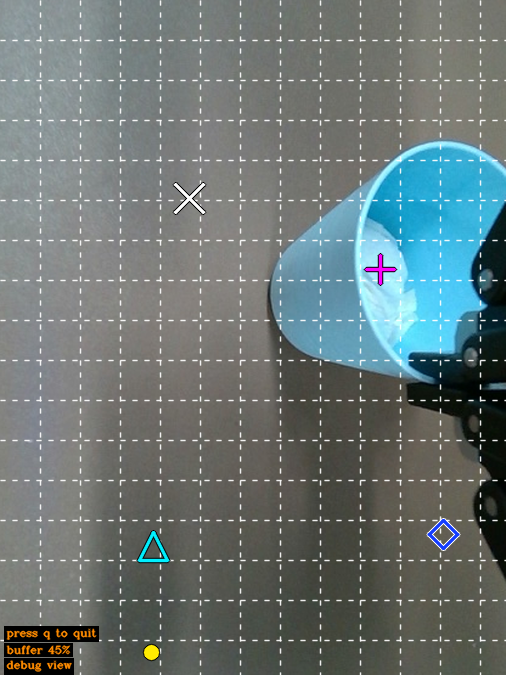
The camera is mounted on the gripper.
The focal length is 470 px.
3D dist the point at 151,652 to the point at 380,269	18.2 cm
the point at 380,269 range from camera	19.7 cm
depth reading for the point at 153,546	18.6 cm
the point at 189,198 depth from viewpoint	19.4 cm
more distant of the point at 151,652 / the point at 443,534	The point at 443,534
